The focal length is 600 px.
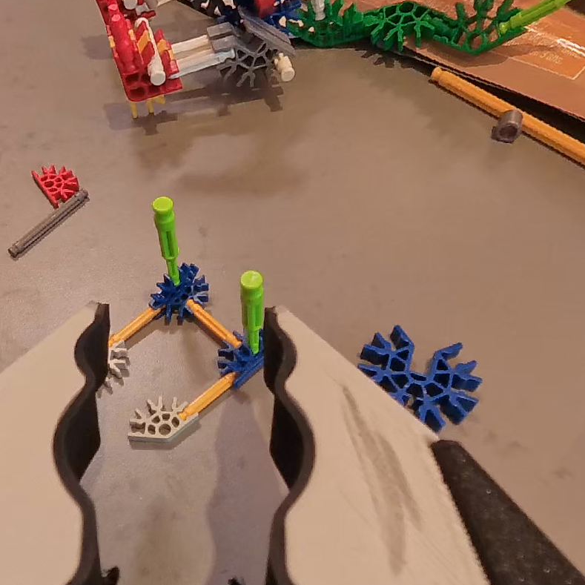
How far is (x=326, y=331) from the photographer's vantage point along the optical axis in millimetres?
211

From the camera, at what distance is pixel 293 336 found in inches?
4.81

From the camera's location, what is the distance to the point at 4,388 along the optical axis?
0.314ft

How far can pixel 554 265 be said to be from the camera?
241 millimetres

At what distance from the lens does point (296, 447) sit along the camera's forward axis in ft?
0.34

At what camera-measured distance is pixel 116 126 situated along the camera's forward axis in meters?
0.27

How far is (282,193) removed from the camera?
25.3 centimetres

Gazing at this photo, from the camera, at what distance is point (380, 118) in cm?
28.7

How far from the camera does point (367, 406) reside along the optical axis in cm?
10.3
